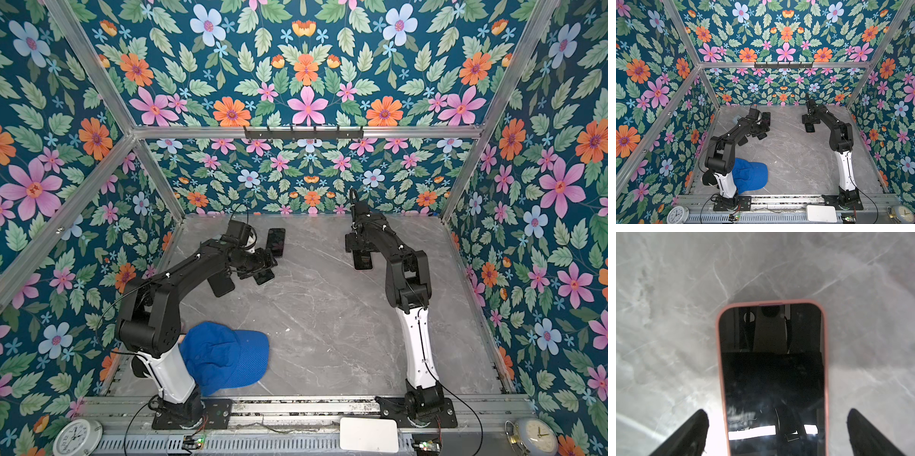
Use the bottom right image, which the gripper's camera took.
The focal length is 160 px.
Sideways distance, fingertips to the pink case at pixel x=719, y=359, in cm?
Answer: left 4.0 centimeters
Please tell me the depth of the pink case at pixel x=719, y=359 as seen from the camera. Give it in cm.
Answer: 11.6 centimeters
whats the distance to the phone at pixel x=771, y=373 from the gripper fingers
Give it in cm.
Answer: 3.0 centimeters
